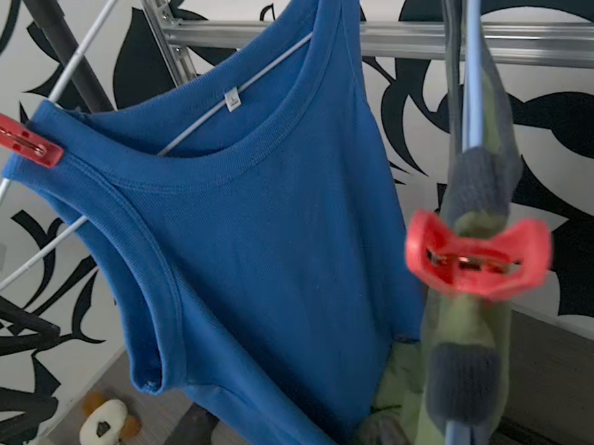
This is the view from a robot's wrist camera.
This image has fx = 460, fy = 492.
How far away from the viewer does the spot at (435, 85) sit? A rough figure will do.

56 cm

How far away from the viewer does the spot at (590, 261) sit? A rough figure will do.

59 cm

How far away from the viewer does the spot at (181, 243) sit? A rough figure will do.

34 cm

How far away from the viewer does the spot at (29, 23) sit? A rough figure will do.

64 cm

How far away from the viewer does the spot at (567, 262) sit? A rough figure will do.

61 cm

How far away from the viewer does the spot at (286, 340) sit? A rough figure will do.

46 cm

